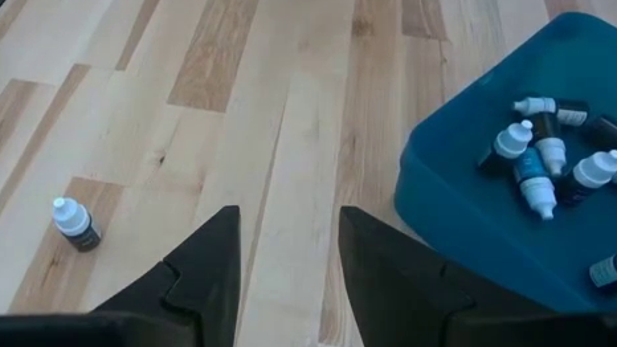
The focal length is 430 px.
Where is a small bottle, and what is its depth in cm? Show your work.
Location: (72, 219)
Edges: (60, 230), (89, 215)
Apparent span = √((89 - 60)² + (230 - 215)²) = 33 px
True span ≈ 1.7 cm
Distance from the camera = focal length × true span / apparent span = 430 × 1.7 / 33 = 22.2 cm
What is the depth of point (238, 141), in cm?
31.3
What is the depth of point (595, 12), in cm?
39.4
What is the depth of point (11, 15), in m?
0.388
